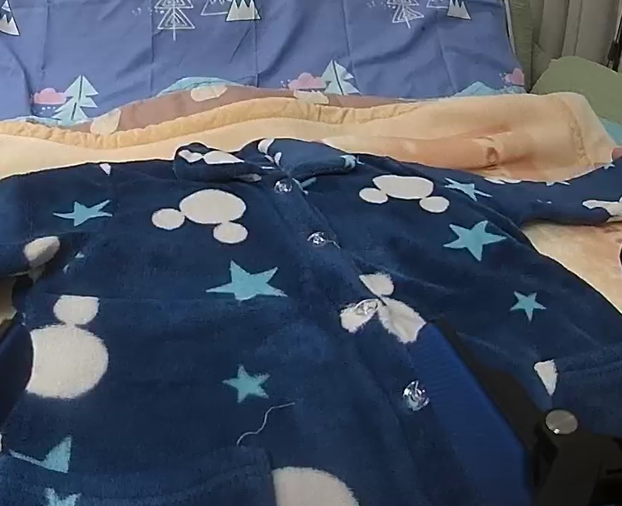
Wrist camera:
- The point at (x=513, y=116) and the point at (x=379, y=216): which is further from the camera?
- The point at (x=513, y=116).
- The point at (x=20, y=27) and the point at (x=171, y=314): which is further from the camera?
- The point at (x=20, y=27).
- The point at (x=463, y=360) and the point at (x=522, y=487): which is further from the camera?
- The point at (x=463, y=360).
- What's the distance from my viewpoint to the point at (x=124, y=40)?
- 37.4 inches.
- How long would a straight line from the point at (x=171, y=314) to the point at (x=20, y=27) be?
- 39.8 inches.
- Tell me how far it is between the point at (x=513, y=116) and the point at (x=522, y=487).
- 31.8 inches.
- How far is the point at (x=463, y=360) to the point at (x=379, y=216)?
- 13.0 inches.
